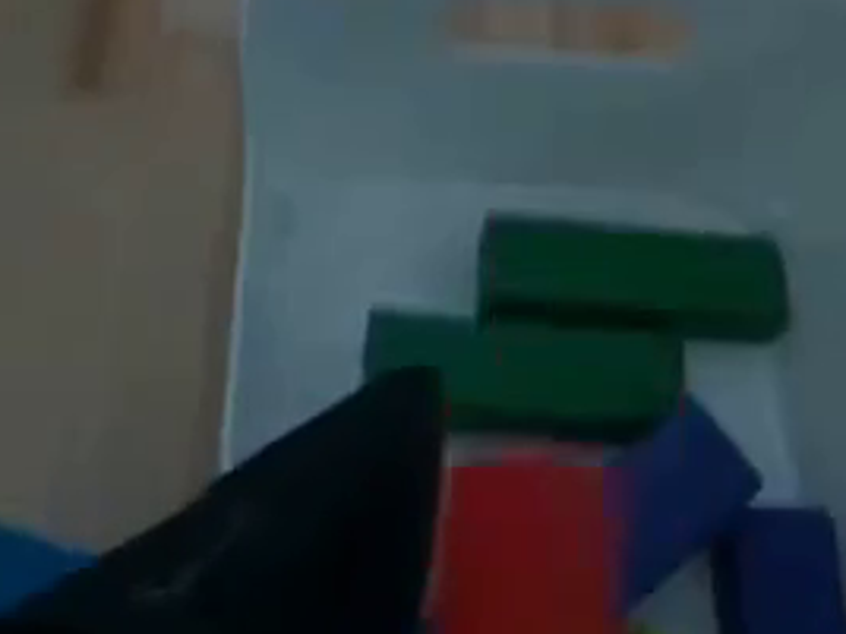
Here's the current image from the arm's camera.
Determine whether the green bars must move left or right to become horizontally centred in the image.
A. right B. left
B
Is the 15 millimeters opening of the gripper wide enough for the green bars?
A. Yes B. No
B
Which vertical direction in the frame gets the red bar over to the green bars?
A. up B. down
A
